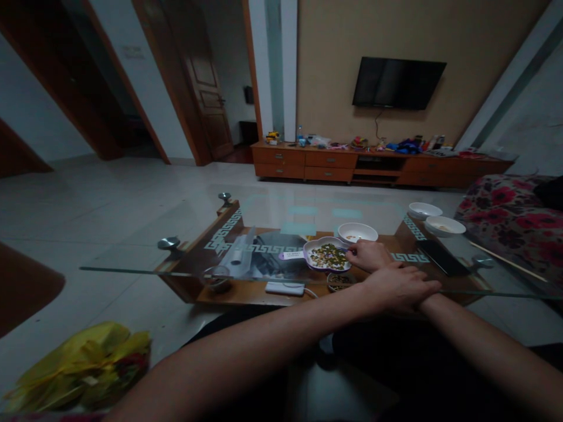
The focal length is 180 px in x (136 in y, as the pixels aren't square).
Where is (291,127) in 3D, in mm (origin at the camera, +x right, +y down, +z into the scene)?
(115, -1185, 1968)

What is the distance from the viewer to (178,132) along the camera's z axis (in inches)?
93.24

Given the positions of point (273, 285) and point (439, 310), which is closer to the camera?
point (439, 310)

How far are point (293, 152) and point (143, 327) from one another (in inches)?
71.77

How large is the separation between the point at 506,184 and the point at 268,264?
4.772ft

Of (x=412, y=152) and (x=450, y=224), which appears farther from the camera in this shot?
(x=412, y=152)

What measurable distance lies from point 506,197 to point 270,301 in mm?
1416

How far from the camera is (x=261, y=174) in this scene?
2018 millimetres

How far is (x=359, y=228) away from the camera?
55.7 centimetres

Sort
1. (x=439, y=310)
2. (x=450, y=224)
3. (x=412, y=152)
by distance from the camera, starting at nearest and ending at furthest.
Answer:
(x=439, y=310), (x=450, y=224), (x=412, y=152)

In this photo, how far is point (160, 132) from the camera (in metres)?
2.420

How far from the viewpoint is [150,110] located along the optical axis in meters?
2.244

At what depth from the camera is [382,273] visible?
1.021ft

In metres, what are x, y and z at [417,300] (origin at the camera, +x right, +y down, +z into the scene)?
(0.225, 0.200, 0.268)

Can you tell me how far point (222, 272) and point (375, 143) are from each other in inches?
83.74

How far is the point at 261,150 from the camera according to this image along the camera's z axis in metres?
1.872

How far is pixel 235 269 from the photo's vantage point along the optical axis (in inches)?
34.09

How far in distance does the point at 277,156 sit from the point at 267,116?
0.603m

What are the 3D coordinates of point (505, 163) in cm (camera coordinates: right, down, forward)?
(232.3, -66.1, 153.3)

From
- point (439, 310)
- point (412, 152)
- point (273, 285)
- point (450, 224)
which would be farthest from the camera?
point (412, 152)

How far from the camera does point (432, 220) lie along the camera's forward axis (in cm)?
60.0

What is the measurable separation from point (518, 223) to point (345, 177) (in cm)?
138.5
